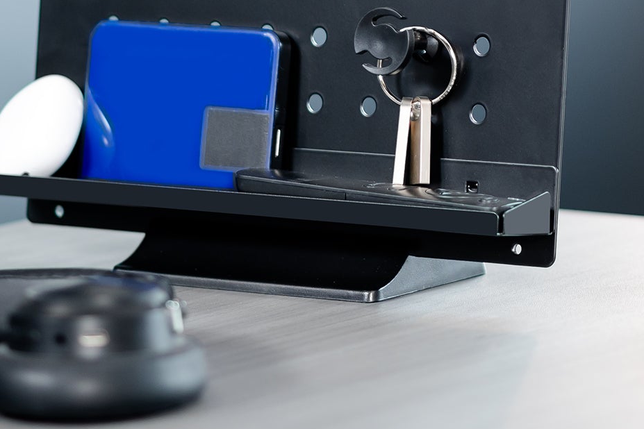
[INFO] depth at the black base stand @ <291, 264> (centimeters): 115.7
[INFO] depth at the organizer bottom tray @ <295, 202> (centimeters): 114.4
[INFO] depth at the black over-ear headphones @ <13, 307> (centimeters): 95.2
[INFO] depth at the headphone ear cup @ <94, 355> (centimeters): 93.5
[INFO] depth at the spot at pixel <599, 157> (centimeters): 146.7
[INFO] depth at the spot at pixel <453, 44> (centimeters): 118.5
